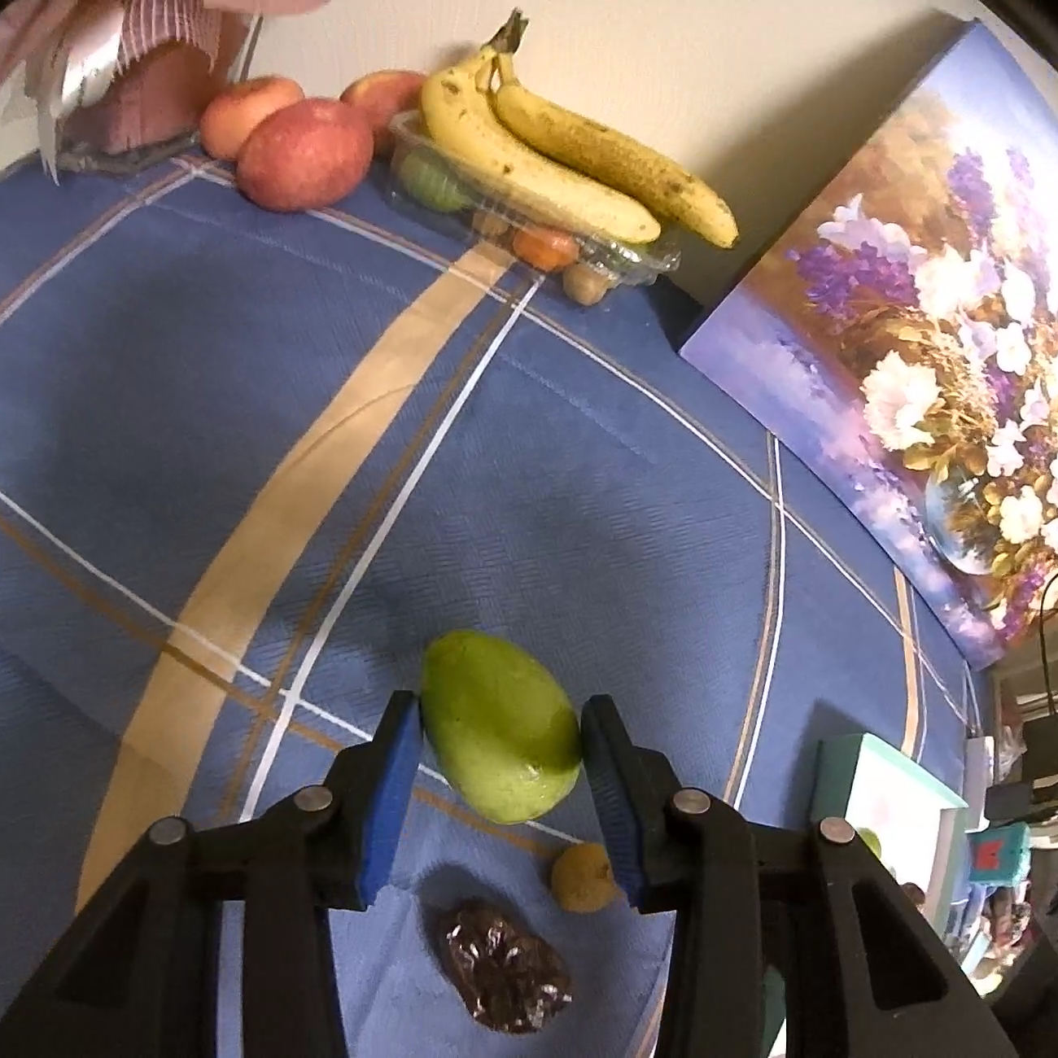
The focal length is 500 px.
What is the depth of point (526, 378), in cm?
22.6
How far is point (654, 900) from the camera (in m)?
0.063
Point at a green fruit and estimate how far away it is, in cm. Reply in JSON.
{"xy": [500, 729], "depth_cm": 10.6}
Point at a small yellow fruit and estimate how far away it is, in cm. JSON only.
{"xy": [582, 877], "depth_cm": 14.5}
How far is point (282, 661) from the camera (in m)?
0.147
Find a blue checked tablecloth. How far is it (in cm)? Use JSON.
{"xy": [163, 456], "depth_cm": 14.8}
